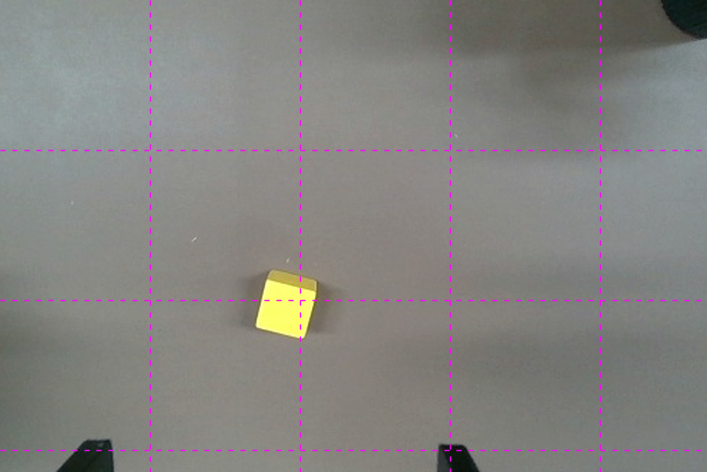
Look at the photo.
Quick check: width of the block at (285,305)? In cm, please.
5.1 cm
